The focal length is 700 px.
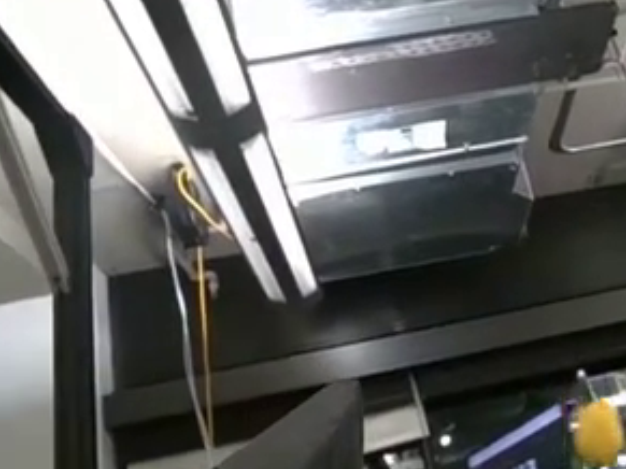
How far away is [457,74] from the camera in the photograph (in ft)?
8.00

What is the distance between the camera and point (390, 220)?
3409mm

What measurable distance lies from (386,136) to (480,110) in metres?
0.38

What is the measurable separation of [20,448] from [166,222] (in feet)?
4.09

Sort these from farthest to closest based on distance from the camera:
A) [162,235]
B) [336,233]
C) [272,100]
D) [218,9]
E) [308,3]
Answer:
1. [162,235]
2. [336,233]
3. [272,100]
4. [308,3]
5. [218,9]

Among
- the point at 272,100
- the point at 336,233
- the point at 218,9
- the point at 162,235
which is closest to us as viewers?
the point at 218,9

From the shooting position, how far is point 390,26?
7.270 feet

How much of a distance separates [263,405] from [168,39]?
8.232 feet

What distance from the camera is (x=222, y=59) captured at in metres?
1.70

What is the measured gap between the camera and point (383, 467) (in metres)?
3.60

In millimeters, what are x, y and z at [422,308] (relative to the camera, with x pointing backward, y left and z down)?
(-3786, -606, 407)

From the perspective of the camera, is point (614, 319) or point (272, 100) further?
point (614, 319)

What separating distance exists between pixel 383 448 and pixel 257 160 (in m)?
2.12

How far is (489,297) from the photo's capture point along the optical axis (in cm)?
375.2

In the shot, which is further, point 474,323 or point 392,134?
point 474,323

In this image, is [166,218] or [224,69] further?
[166,218]

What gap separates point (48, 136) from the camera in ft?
3.18

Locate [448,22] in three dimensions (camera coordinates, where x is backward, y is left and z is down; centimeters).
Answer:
(-221.9, -43.3, -66.9)

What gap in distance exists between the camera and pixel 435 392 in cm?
367.0

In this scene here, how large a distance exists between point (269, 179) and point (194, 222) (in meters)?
1.66

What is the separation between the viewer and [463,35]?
2.26 m

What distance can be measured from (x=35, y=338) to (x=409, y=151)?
198.9cm

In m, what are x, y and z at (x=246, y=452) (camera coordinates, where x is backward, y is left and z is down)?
(-0.079, 0.007, 0.024)
